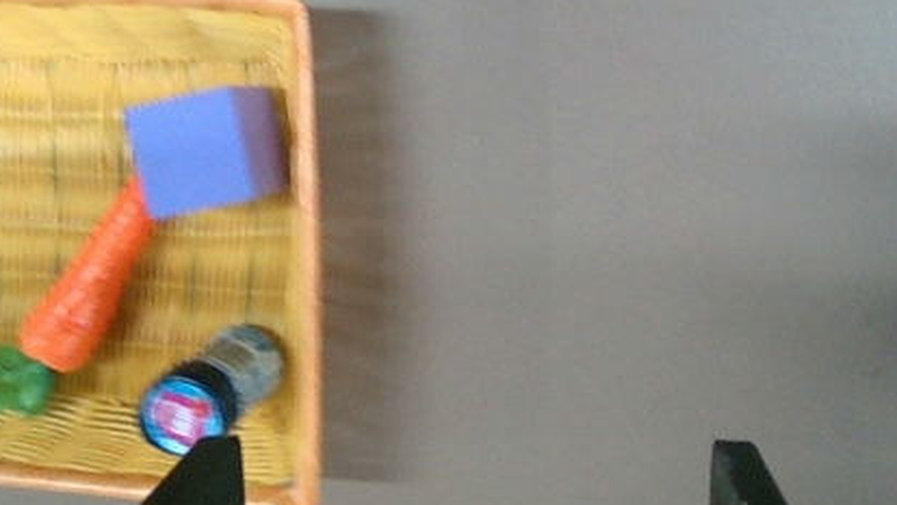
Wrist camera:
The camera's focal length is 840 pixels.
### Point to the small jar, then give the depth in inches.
column 209, row 395, 16.8 inches

